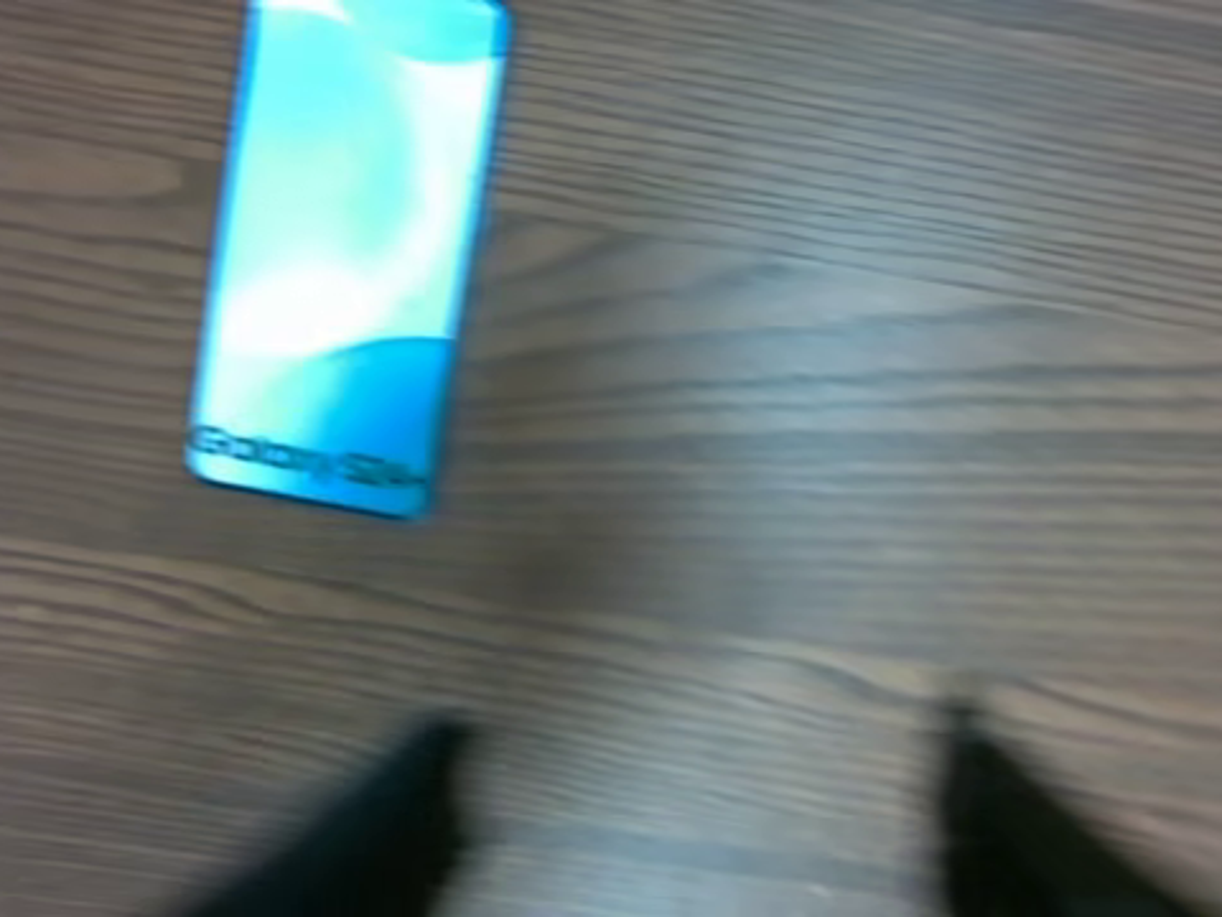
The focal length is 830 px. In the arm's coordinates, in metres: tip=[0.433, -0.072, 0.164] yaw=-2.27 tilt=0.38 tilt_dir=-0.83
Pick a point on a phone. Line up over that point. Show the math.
Phone: at (372, 75)
Spot straight below the gripper: (641, 523)
Error right in the picture ≈ -0.079 m
Error up in the picture ≈ 0.134 m
Picture right, in the arm's axes = (cos(yaw), sin(yaw)) = (cos(-2.27), sin(-2.27)) = (-0.644, -0.765)
Picture up, in the arm's axes = (-sin(yaw), cos(yaw)) = (0.765, -0.644)
Move = error right · picture right + error up · picture up = -0.079 · (-0.644, -0.765) + 0.134 · (0.765, -0.644) = (0.153, -0.026) m
Goal = tip + move = (0.433, -0.072) + (0.153, -0.026) = (0.586, -0.098) m
Length of the move = √(0.153² + (-0.026)²) = 0.155 m
Lined up already (within 0.02 m)? 0.155 ≥ 0.02, so no
